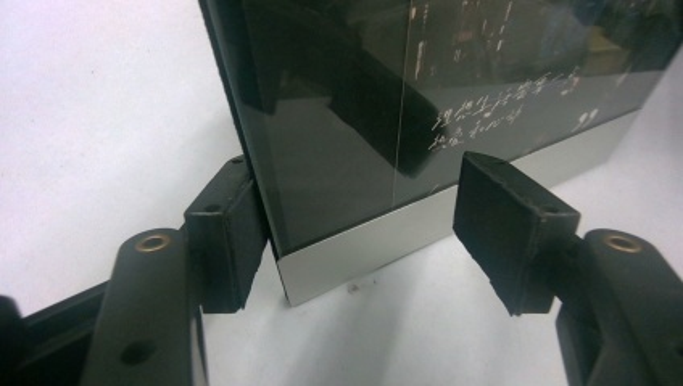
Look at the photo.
The distance from the camera to the spot at (7, 161) is 5.7in.
Looking through the camera, the spot at (311, 224) is about 3.6in away.
The real-world distance between the spot at (7, 161) and the spot at (421, 156) is approximately 6.6in.
Of the spot at (495, 92) and the spot at (252, 139), the camera is closer to the spot at (252, 139).
